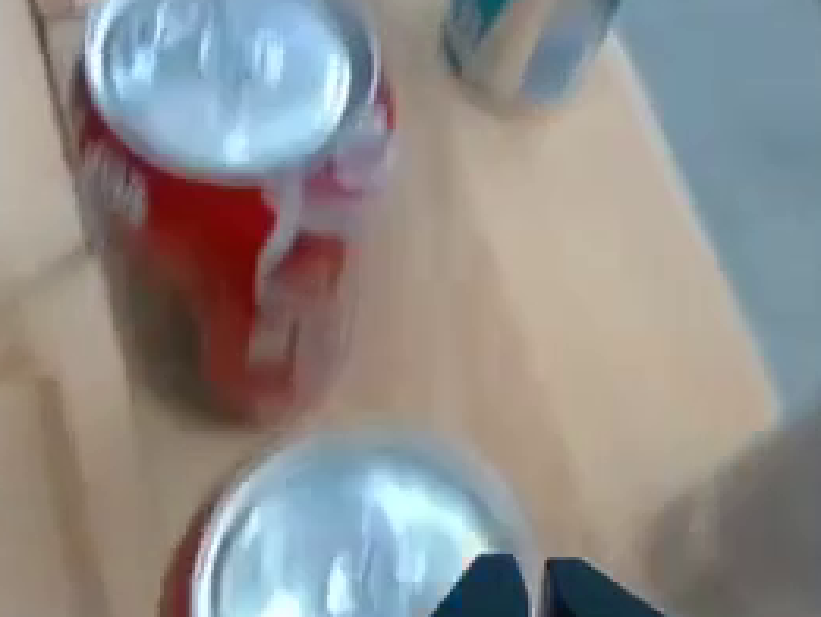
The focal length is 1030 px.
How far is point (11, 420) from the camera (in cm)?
43.0
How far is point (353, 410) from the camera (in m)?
0.303
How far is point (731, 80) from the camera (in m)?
1.733
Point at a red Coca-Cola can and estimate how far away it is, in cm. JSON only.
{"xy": [234, 124], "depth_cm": 18.7}
